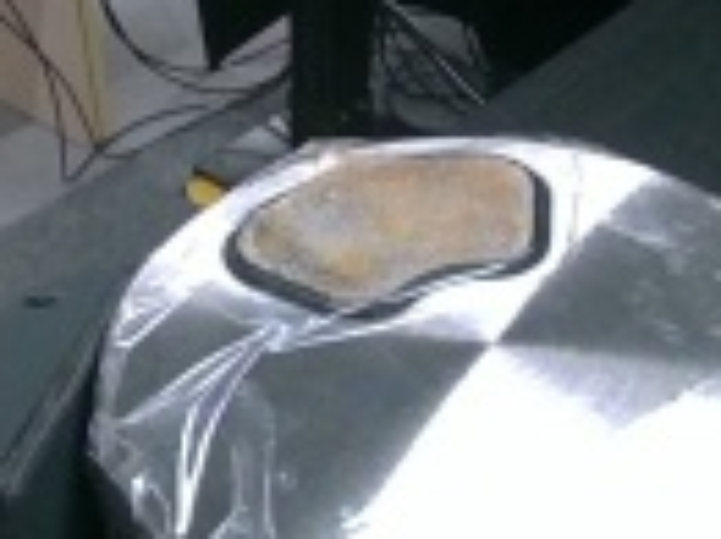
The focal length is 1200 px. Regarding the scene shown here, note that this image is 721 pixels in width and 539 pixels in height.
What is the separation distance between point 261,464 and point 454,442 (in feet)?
0.04

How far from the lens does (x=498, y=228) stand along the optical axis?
0.09 m

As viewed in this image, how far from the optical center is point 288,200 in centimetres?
9.7

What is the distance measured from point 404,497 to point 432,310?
0.02m

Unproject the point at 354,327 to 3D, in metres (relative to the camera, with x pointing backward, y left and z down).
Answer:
(-0.085, 0.000, 0.004)

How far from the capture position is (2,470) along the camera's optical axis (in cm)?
7.1

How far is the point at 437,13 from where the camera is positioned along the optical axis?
5.751 feet

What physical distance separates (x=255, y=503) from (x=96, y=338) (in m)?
0.02

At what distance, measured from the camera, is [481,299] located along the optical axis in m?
0.09

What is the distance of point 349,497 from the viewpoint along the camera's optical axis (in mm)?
74

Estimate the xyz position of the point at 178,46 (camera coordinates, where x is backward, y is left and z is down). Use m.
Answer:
(-2.273, 0.346, -0.424)

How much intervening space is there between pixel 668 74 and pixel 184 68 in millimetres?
1926

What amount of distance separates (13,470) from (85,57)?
78.15 inches

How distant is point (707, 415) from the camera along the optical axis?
0.08m

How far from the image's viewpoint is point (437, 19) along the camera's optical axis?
1756 mm

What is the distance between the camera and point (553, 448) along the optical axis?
3.04 inches

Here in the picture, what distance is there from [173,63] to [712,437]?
2.23 meters

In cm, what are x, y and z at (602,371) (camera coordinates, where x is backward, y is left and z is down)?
(-8.2, -1.7, 0.7)
